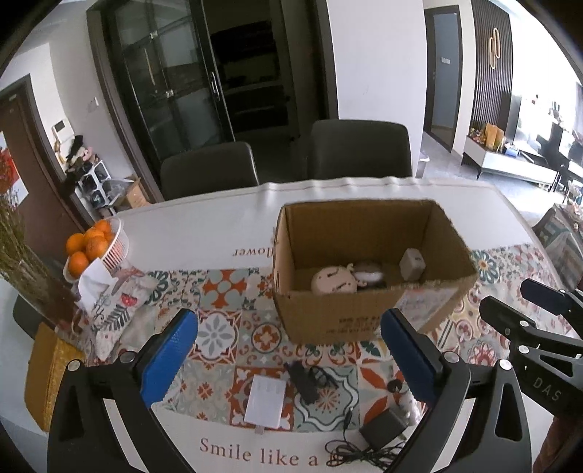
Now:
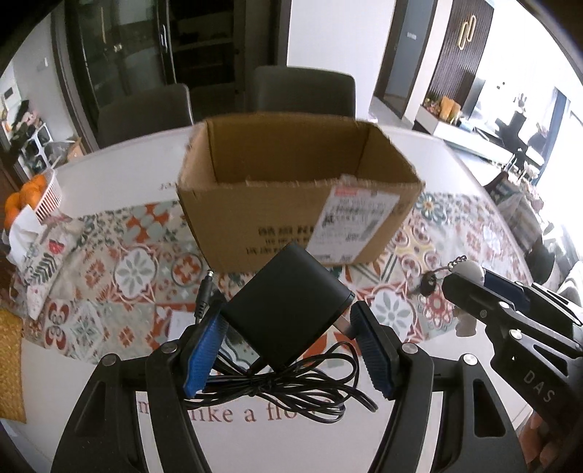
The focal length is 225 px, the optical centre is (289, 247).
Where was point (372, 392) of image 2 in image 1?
hidden
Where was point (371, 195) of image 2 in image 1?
[435, 291]
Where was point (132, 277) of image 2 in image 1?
[212, 339]
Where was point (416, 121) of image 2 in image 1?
[465, 153]
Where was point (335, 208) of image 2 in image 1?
[405, 302]
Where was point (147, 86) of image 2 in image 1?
[204, 133]
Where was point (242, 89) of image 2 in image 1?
[297, 136]
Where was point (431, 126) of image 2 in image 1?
[479, 157]
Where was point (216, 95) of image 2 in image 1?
[271, 138]
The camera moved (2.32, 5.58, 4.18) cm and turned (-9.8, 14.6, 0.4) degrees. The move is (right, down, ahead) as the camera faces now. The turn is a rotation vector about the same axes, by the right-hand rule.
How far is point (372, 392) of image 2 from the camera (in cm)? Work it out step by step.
In image 1: hidden, so can't triangulate
Depth by eye ≈ 22.3 cm
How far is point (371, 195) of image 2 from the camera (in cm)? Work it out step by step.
In image 1: (435, 291)
Lens distortion: too large to triangulate
Depth by eye ≈ 19.3 cm
